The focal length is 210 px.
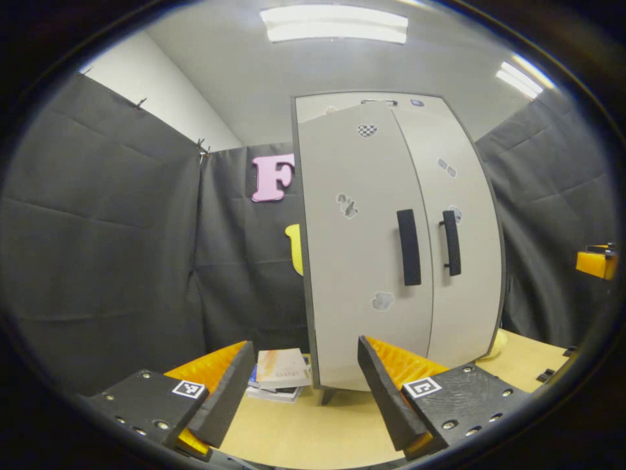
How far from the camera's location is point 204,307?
3.279ft

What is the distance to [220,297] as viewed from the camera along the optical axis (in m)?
1.03

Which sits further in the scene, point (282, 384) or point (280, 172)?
point (280, 172)

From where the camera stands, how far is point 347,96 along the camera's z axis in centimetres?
54.4

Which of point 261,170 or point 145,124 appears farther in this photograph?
point 261,170

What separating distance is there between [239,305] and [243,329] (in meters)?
0.17

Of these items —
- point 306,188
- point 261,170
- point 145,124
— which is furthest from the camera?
point 261,170

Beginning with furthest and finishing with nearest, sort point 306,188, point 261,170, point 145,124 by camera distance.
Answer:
1. point 261,170
2. point 145,124
3. point 306,188

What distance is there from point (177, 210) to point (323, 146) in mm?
917

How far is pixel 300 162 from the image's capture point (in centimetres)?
54.2

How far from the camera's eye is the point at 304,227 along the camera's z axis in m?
0.51

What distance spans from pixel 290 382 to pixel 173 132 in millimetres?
1621

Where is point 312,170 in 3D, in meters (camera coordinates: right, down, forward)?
(0.001, -0.189, 0.516)

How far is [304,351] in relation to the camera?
1019 mm

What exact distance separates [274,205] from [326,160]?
794 mm

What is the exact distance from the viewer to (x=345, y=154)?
0.47 metres

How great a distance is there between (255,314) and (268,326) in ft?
0.34

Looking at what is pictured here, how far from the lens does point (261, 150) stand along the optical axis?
1.33 m

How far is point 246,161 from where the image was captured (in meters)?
1.29

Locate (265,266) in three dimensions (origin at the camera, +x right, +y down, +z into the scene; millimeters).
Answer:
(-263, 197, 1128)

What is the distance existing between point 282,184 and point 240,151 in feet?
1.41

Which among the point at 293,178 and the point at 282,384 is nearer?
the point at 282,384

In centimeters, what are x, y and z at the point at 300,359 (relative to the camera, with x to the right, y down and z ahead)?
(-4.5, 58.6, 72.5)
